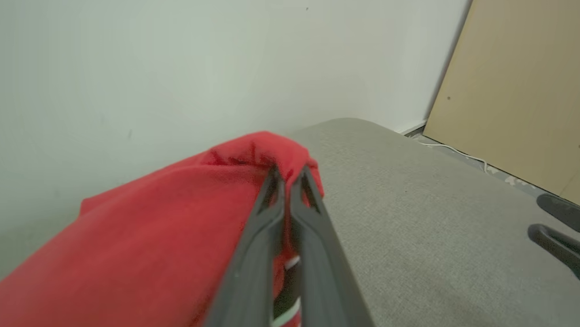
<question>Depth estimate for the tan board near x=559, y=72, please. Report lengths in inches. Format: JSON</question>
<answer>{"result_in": 33.7}</answer>
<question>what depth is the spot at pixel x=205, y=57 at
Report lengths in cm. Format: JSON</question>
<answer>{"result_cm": 47.3}</answer>
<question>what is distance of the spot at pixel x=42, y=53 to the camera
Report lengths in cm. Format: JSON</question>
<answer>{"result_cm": 32.7}</answer>
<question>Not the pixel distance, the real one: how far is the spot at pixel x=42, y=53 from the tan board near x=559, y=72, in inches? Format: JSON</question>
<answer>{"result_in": 50.4}</answer>
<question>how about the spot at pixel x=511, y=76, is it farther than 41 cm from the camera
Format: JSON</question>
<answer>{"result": true}</answer>
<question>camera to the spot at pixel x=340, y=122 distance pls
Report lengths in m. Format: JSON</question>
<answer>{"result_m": 0.612}</answer>
